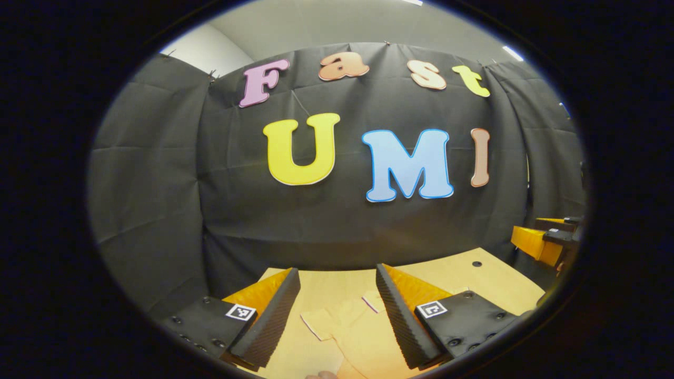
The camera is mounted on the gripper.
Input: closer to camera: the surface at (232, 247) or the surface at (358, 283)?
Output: the surface at (358, 283)
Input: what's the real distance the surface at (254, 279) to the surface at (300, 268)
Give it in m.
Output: 0.341 meters
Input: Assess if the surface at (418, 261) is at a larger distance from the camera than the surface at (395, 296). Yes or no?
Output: yes
